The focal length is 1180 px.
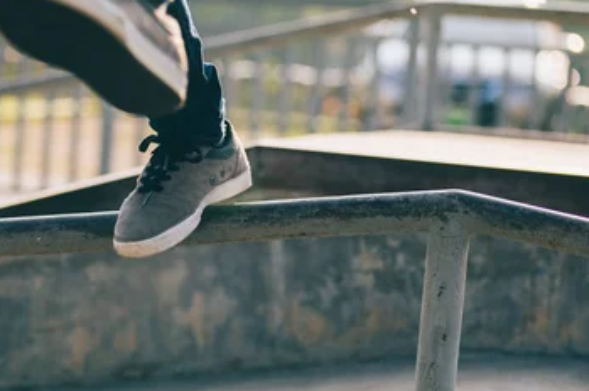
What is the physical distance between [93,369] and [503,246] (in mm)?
1560

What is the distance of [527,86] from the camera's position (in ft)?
50.6

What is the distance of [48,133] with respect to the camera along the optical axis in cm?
848

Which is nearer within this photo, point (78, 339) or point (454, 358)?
point (454, 358)

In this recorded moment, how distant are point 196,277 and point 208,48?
8.30ft

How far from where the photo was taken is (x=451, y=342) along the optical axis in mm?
2655

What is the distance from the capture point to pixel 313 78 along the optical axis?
8107 mm

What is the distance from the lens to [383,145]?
4743 millimetres

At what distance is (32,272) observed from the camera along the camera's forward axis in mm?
4297

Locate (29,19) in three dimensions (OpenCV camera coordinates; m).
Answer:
(-0.48, -0.32, 2.11)

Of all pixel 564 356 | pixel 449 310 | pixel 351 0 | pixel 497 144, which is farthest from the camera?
pixel 351 0

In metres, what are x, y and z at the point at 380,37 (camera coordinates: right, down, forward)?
(0.60, -1.10, 8.22)

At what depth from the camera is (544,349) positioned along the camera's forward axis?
13.6 feet

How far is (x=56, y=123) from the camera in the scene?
1575 cm

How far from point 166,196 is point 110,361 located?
1.79m

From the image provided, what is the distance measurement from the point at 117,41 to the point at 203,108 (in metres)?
0.65

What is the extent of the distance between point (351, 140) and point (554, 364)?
1409 millimetres

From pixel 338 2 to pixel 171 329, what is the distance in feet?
17.7

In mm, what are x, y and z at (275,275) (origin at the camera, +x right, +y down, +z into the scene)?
(-68, 293, 4315)

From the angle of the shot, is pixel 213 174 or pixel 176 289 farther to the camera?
pixel 176 289

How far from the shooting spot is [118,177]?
13.5 ft

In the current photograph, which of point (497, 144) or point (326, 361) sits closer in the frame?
point (326, 361)

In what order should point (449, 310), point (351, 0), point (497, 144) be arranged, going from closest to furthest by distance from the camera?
point (449, 310) < point (497, 144) < point (351, 0)
